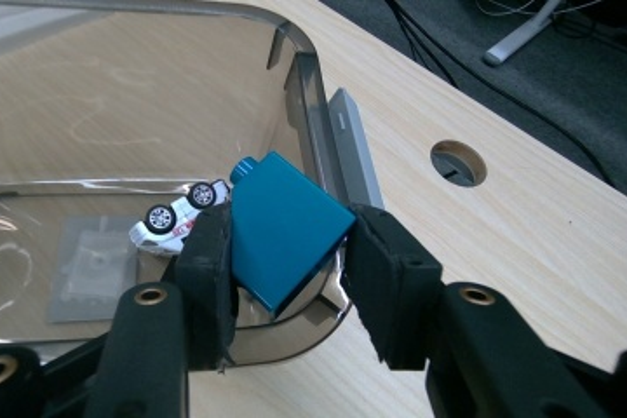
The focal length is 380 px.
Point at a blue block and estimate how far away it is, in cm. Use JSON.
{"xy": [291, 222], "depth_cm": 9.3}
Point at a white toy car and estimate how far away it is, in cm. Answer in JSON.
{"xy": [157, 234], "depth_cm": 21.3}
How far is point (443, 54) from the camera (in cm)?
142.2
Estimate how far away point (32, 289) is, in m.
0.231
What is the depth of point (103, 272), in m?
0.239
